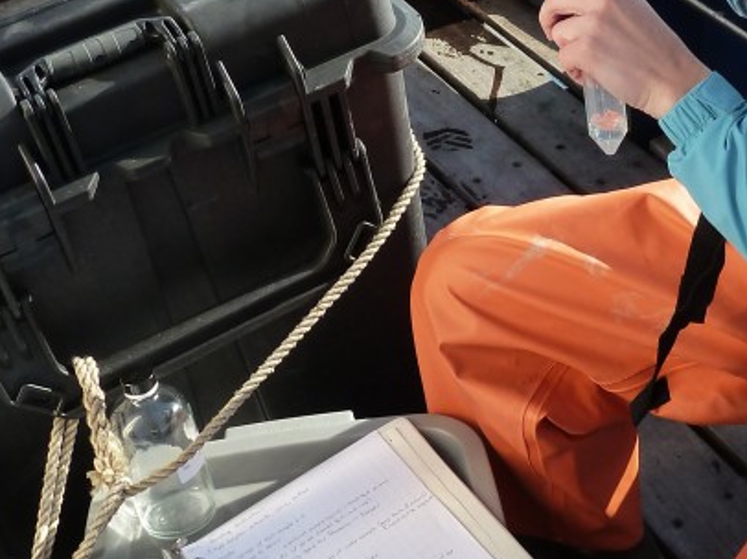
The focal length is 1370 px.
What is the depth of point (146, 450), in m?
1.595
